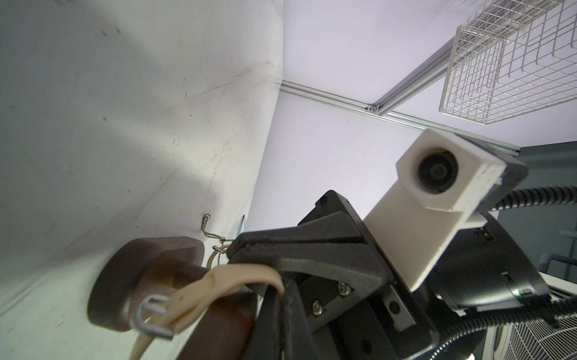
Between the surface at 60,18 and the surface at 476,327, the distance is 0.284 meters.
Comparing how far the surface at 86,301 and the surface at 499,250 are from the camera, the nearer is the surface at 86,301.
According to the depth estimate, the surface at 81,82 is 0.078 meters from the camera.
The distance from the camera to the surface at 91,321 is 0.113 meters.
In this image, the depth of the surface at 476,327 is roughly 0.154 meters.
